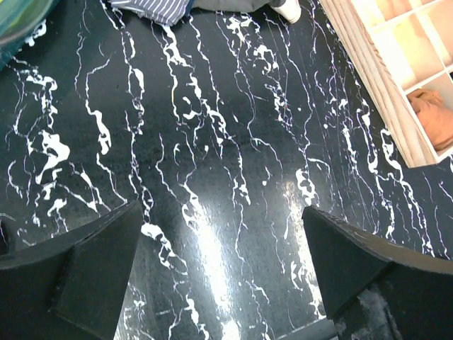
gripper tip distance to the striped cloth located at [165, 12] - 309 mm
